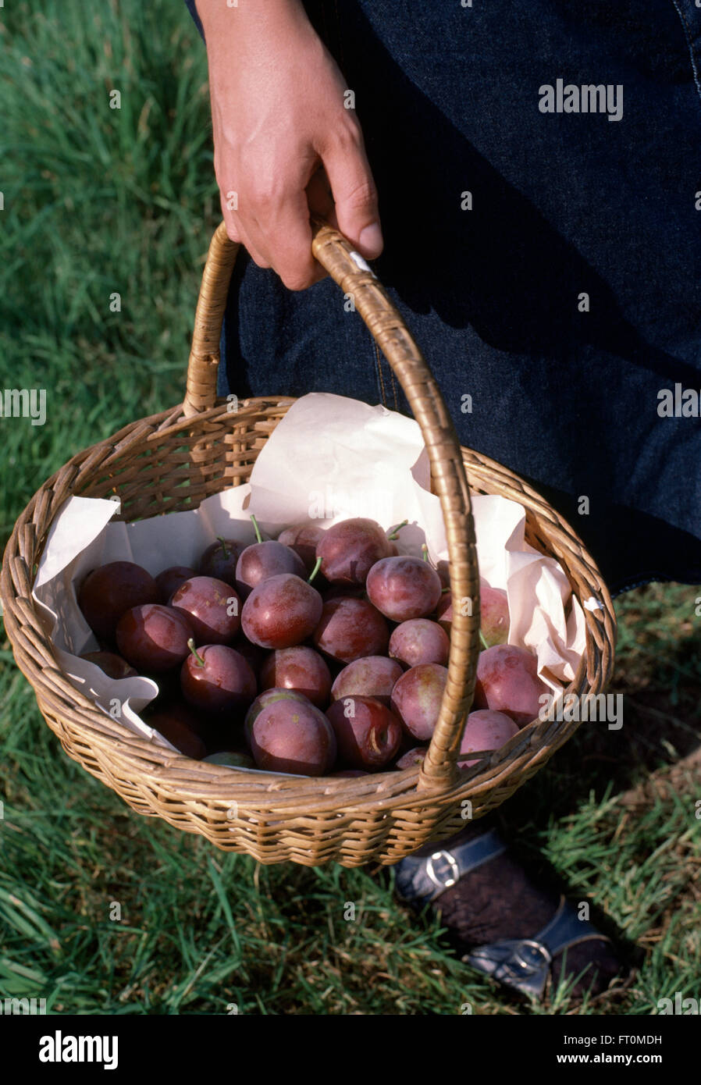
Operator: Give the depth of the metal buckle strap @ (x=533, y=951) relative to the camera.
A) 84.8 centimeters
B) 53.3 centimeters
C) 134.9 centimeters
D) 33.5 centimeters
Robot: A
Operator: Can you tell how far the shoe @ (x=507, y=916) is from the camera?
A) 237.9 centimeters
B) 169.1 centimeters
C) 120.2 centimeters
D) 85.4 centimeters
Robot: D
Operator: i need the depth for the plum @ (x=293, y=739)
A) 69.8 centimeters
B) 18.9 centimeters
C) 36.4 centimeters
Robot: A
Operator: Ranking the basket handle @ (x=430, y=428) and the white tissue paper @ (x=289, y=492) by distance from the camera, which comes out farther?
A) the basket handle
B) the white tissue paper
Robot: B
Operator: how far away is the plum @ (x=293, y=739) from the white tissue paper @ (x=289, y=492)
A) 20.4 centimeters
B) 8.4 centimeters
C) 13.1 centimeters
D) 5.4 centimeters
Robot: A
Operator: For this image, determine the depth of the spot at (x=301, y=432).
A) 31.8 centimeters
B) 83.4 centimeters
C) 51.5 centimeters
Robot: B
